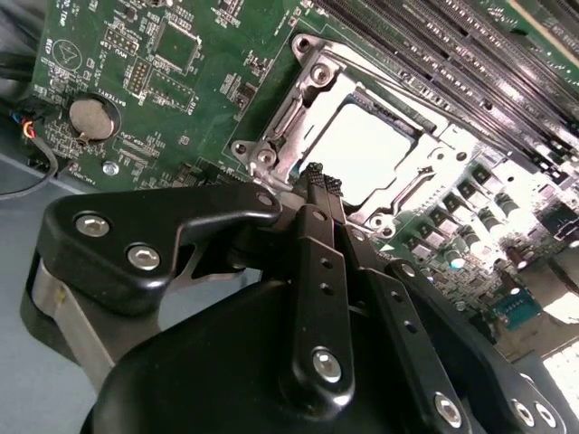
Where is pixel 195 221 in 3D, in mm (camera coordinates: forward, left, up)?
(90, 23, -1)

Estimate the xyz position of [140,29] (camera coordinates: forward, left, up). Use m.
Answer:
(0.149, 0.062, 0.078)

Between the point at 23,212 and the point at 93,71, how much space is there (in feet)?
0.233

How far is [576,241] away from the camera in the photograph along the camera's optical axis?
0.191 m

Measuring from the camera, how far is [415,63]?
15.1cm

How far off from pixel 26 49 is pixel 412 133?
0.186 metres

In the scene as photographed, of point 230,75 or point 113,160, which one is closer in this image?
point 230,75

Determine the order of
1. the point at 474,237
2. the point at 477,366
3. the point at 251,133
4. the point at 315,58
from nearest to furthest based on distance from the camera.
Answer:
the point at 477,366 < the point at 315,58 < the point at 251,133 < the point at 474,237

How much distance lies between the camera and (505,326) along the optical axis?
0.775 feet

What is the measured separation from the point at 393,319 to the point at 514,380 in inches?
1.30

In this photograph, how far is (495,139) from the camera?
17.1 cm

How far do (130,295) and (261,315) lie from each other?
0.027 m

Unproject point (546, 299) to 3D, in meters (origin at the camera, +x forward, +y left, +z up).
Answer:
(0.197, -0.144, -0.047)

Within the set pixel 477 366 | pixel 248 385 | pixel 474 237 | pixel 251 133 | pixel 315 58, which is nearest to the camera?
pixel 248 385

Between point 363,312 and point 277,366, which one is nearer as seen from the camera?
point 277,366

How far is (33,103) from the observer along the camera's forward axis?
16.1 centimetres

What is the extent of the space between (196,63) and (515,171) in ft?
0.537

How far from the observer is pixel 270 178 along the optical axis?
0.183 metres

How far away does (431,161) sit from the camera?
6.81 inches

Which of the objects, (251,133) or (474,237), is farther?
(474,237)

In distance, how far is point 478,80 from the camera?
15.5 centimetres

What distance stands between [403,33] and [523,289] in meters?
0.178

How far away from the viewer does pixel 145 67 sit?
15.7cm
